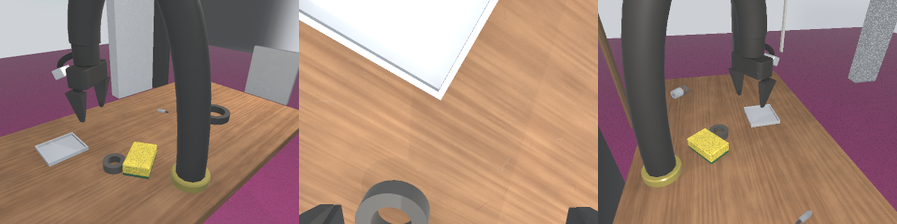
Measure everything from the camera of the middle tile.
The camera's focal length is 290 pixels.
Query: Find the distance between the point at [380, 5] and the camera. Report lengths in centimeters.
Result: I'd say 18.3 cm.
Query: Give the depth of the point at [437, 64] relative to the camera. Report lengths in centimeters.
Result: It's roughly 19.2 cm from the lens.
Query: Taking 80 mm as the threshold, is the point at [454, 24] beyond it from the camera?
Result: Yes
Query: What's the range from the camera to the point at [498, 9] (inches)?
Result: The camera is 7.2 in from the point at [498, 9].
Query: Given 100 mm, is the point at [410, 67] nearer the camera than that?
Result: No
